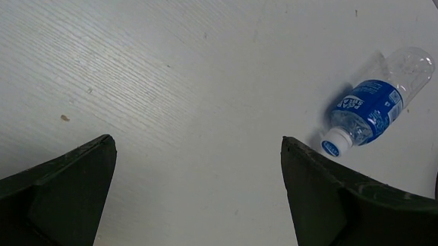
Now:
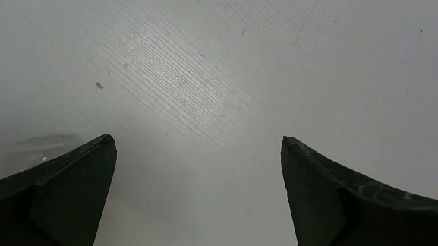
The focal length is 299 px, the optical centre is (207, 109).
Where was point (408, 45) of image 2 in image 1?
[348, 25]
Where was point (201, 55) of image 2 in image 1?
[167, 65]
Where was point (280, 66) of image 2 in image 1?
[244, 64]
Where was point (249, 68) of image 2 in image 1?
[216, 71]
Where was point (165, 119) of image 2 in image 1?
[142, 140]
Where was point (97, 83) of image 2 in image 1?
[62, 116]
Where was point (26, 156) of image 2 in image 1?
out of view
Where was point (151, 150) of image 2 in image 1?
[133, 175]
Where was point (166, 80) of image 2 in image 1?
[136, 98]
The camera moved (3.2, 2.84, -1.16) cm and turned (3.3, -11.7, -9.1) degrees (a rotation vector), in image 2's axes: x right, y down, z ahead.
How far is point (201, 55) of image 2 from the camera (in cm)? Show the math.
In image 1: (167, 65)
Lens distortion: small
Without the rotation = (167, 65) rotated by (-3.3, 11.7, 9.1) degrees = (234, 82)
Shift in x = 234 - 201 = 33 px
Pixels from centre = 234 - 207 = 27 px
Depth = (focal length * move right - pixels from centre * move ahead) / shift = (299 * 3.2 - 27 * (-1.16)) / 33 = (956.8 - (-31.32)) / 33 = 988.12 / 33 = 29.9 cm
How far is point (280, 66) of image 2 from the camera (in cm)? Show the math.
In image 1: (244, 64)
Lens distortion: small
Without the rotation = (244, 64) rotated by (-3.3, 11.7, 9.1) degrees = (314, 91)
Shift in x = 314 - 280 = 34 px
Pixels from centre = 314 - 207 = 107 px
Depth = (focal length * move right - pixels from centre * move ahead) / shift = (299 * 3.2 - 107 * (-1.16)) / 34 = (956.8 - (-124.12)) / 34 = 1080.92 / 34 = 31.8 cm
